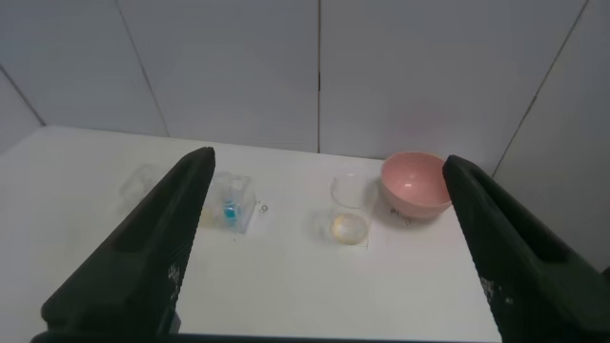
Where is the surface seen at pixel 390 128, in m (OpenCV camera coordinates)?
(0.188, -0.100, 0.664)

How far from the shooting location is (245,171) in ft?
2.336

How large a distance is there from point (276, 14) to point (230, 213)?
1.206ft

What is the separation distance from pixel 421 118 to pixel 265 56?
1.113 ft

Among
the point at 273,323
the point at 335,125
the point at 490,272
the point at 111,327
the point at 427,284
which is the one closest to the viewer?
the point at 111,327

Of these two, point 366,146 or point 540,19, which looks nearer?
point 540,19

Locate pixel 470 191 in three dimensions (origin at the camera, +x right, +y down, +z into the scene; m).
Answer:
(0.054, 0.005, 0.099)

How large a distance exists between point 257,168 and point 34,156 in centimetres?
58.3

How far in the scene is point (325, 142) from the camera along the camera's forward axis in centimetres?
72.3

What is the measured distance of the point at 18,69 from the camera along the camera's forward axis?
74.4cm

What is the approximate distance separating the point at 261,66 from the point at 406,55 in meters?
0.278

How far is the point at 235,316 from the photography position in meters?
0.473

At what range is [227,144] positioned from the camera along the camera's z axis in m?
0.785

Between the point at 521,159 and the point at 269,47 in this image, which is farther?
the point at 521,159

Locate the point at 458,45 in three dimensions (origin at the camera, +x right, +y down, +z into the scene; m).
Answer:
(0.267, -0.222, 0.525)

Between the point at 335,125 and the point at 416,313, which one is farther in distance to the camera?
the point at 335,125

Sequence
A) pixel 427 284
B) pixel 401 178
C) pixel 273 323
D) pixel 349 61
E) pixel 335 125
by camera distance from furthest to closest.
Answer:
pixel 335 125 → pixel 401 178 → pixel 349 61 → pixel 427 284 → pixel 273 323

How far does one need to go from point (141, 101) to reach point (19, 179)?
335mm

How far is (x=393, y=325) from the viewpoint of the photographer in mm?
456

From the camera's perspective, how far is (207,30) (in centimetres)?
59.3

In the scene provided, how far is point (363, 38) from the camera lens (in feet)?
1.800

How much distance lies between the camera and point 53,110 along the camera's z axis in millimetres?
819

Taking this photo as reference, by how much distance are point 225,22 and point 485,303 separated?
2.142 ft
